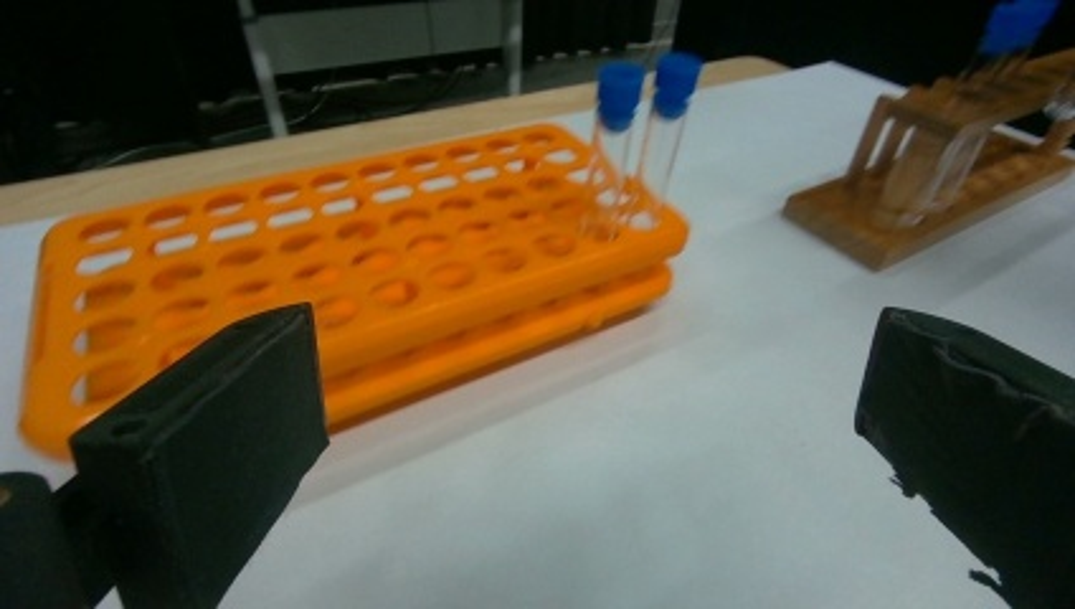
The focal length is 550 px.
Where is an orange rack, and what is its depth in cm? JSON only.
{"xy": [444, 270], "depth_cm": 21.3}
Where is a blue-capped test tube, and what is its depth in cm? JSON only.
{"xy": [622, 77], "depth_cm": 18.7}
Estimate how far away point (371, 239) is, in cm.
22.4
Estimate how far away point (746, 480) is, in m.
0.20
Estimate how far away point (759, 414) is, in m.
0.23
